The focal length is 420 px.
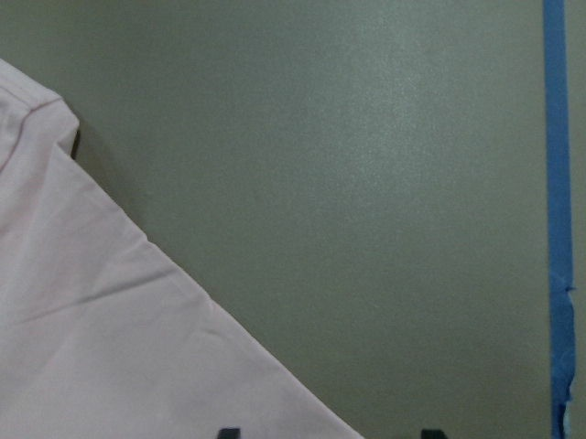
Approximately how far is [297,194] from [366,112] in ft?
0.16

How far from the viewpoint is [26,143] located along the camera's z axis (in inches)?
7.26

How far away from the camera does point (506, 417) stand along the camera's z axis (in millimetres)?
164

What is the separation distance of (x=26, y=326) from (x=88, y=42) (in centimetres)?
12.8

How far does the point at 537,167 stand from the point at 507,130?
0.02 meters

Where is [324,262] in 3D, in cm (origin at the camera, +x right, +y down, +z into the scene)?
(1.3, 1.9, 17.5)

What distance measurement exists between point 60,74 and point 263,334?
148mm

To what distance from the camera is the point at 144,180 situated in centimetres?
18.2

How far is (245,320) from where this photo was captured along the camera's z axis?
171mm

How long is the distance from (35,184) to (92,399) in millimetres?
92

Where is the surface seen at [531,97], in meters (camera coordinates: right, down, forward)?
(0.107, -0.054, 0.190)

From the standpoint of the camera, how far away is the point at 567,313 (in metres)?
0.17

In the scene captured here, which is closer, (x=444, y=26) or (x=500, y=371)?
(x=500, y=371)

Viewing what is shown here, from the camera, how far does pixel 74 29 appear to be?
197mm

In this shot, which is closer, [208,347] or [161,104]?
[208,347]

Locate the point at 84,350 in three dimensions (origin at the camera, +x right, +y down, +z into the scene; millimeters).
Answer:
(-83, 53, 168)

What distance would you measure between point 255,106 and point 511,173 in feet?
0.38

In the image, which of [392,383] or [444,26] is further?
[444,26]

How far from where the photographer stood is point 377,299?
17.2 centimetres

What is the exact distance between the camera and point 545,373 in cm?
16.7

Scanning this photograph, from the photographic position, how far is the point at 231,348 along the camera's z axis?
0.552 ft
